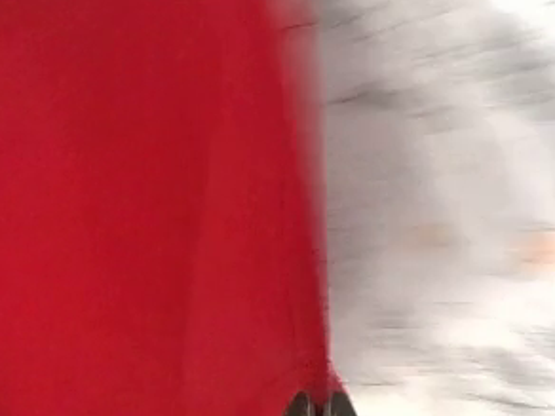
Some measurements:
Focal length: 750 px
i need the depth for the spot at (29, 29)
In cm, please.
28.0 cm
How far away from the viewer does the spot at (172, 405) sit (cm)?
28.6 cm
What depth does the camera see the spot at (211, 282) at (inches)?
10.6 in
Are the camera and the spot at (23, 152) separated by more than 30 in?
No
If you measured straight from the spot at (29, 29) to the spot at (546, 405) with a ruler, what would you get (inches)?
9.2 in
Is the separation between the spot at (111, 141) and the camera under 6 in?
No
